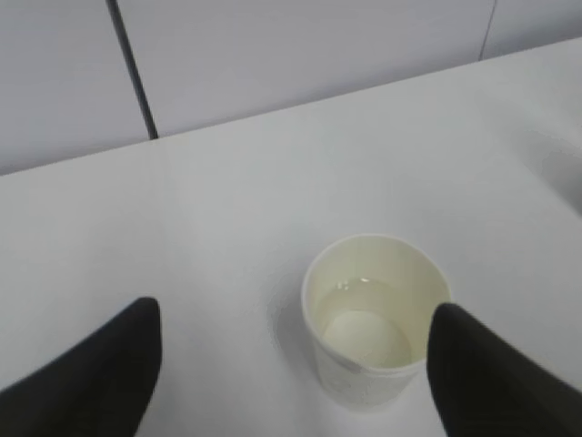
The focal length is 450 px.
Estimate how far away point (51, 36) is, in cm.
35.3
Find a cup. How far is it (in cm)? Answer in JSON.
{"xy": [375, 319], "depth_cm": 29.0}
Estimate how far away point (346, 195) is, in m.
0.378
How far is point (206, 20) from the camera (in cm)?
39.0
